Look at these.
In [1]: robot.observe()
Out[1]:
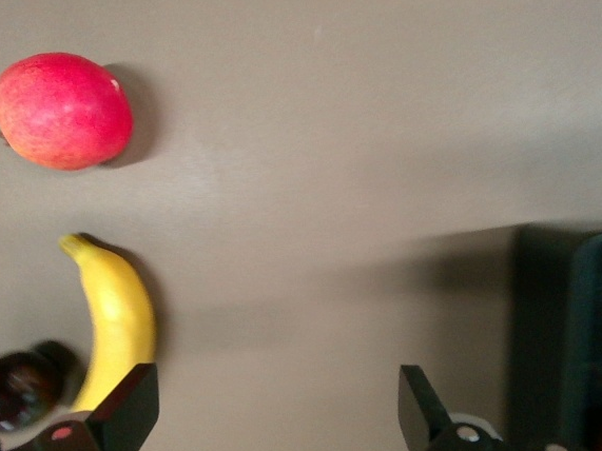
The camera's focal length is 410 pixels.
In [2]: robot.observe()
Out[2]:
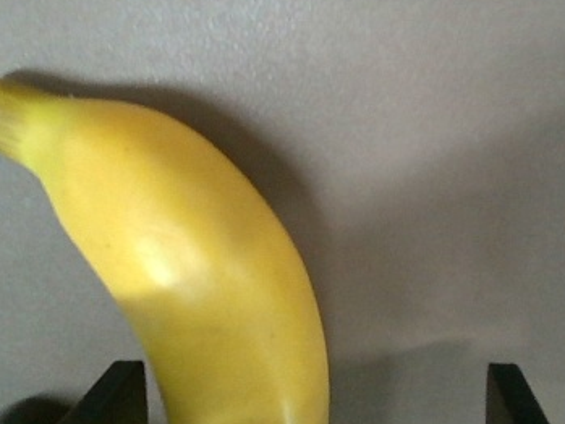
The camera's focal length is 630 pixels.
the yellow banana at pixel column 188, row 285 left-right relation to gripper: Left.
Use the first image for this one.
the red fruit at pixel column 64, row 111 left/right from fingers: 13 cm left.
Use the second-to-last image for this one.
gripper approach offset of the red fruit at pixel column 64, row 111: 9 cm.
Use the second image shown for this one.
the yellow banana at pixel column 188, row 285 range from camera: 13 cm.
